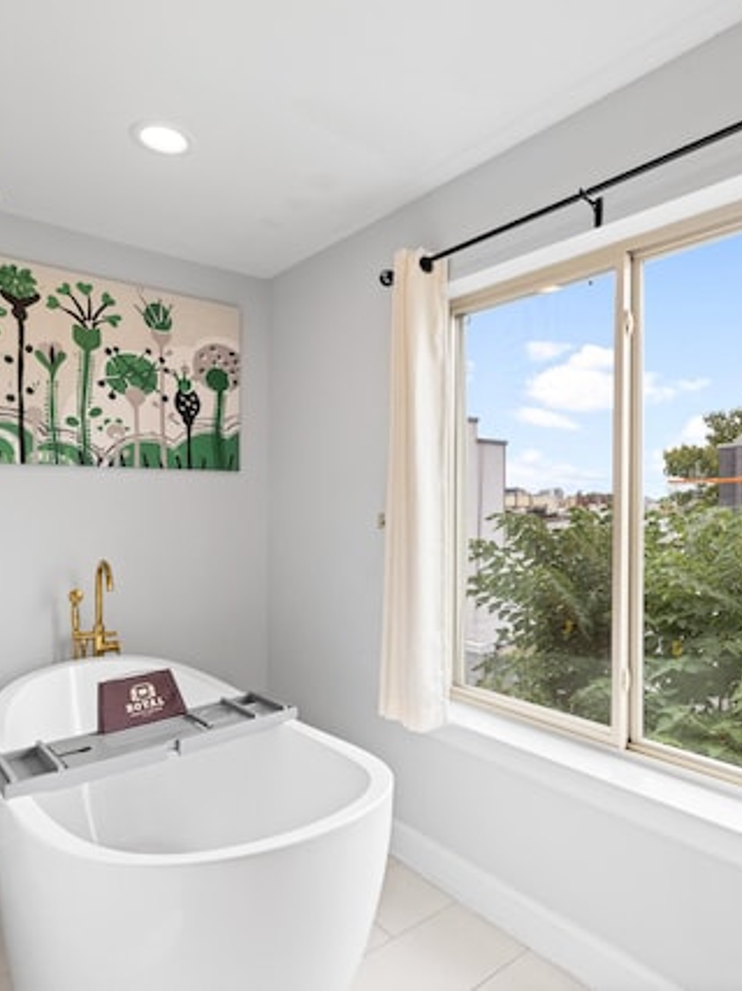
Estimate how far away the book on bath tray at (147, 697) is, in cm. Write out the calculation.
Edge pixels: (97, 713), (181, 692)
Real size: about 27.0 cm
Size in the image = sqrt((181 - 97)^2 + (713 - 692)^2) = 87 px
Focal length: about 670 px
Distance from the camera = focal length * real size / size in the image = 670 * 27.0 / 87 = 207.9 cm
